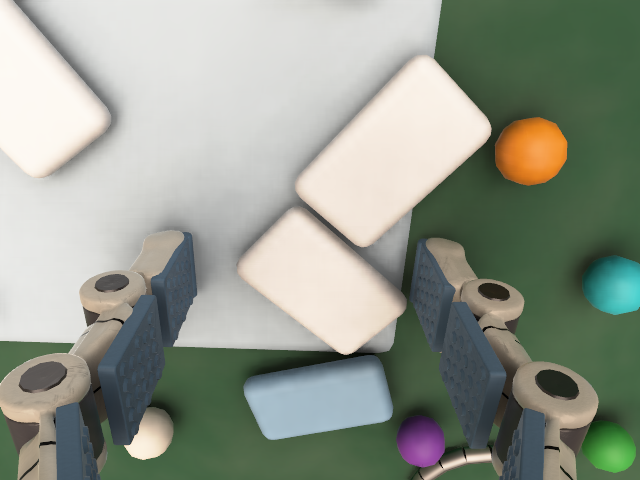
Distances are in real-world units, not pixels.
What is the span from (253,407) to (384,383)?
0.047m

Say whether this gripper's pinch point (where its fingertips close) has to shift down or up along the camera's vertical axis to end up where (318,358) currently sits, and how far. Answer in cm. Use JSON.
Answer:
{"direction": "down", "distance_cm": 2.8}

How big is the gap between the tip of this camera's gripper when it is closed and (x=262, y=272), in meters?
0.014

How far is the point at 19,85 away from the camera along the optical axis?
4.61 inches

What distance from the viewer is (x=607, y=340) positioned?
0.548 ft

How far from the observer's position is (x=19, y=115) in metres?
0.120

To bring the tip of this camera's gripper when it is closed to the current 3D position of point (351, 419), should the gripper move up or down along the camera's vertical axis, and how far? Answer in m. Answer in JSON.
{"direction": "down", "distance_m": 0.050}

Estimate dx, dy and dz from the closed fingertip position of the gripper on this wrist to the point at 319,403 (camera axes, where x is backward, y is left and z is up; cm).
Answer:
(-2.7, -0.4, -4.2)

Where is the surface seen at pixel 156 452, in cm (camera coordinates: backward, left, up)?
(-16.9, 5.8, -7.5)

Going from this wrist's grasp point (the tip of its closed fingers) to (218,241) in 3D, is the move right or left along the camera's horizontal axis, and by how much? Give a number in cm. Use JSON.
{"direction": "left", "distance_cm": 2.7}

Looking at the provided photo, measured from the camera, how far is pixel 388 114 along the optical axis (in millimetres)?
120

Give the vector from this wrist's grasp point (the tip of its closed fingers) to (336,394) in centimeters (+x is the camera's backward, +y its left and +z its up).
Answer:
(-2.5, -1.0, -3.9)

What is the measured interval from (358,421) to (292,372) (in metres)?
0.031

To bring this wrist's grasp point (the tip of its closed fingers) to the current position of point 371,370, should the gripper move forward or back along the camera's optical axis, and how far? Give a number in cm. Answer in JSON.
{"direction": "forward", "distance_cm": 2.0}

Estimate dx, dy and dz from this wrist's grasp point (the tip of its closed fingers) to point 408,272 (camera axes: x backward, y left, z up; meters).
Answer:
(-0.015, -0.033, 0.004)

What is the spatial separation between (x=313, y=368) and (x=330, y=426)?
0.025 metres

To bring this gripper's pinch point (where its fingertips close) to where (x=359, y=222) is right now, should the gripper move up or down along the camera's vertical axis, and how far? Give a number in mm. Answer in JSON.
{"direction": "up", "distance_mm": 19}

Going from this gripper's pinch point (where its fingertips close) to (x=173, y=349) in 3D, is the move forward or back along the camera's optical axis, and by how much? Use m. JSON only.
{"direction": "forward", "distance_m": 0.029}

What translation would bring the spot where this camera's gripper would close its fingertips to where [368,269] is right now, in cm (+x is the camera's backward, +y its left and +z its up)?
(-0.4, -1.9, 0.6)

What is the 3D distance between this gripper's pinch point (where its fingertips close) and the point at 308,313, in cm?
1.2
